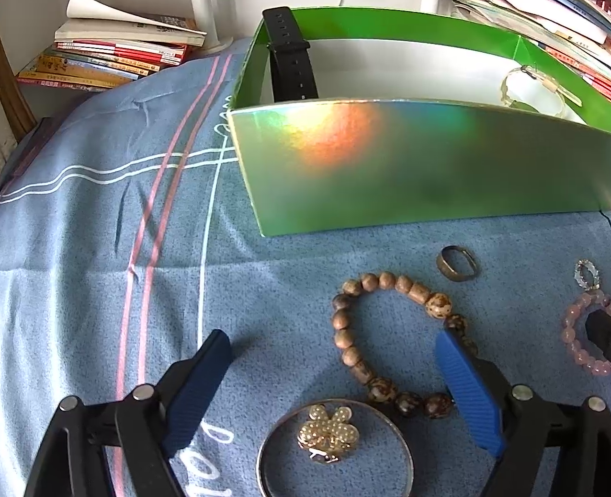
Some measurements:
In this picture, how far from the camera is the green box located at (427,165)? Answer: 4.4 in
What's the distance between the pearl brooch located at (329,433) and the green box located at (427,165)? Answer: 4.3 in
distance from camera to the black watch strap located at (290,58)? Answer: 5.3 in
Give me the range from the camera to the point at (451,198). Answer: 5.1 in
